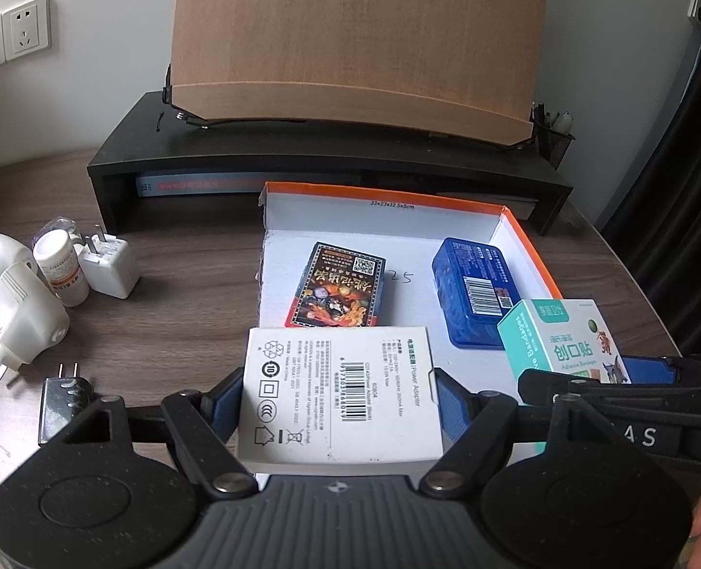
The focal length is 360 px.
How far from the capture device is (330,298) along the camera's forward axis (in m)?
0.246

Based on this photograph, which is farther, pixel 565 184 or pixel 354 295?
pixel 565 184

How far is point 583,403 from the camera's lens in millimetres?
82

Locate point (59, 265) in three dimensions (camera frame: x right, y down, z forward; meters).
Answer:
(-0.203, -0.014, 0.191)

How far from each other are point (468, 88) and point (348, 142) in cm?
15.3

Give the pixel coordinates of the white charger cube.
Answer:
(110, 266)

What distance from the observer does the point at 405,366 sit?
0.437 feet

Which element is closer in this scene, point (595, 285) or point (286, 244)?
point (286, 244)

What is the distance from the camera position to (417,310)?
0.907 feet

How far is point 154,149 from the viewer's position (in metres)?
0.251

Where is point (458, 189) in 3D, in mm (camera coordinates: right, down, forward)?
(113, -99, 355)

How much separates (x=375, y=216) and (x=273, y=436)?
236 millimetres

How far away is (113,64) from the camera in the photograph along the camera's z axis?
32.2 centimetres

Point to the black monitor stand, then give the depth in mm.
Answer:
[322, 155], 277 mm

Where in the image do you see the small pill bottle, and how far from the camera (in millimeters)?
[59, 264], 191 millimeters

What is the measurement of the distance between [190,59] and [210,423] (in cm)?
30.8

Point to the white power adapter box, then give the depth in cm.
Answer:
(339, 392), 12.6 cm

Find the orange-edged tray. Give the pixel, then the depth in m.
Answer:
(413, 286), 0.293 m

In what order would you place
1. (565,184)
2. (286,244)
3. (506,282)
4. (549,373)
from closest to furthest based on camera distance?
(549,373), (506,282), (286,244), (565,184)

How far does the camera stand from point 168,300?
245mm

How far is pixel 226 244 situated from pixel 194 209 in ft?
0.216

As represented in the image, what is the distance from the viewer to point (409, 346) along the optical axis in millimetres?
138

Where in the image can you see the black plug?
(59, 402)
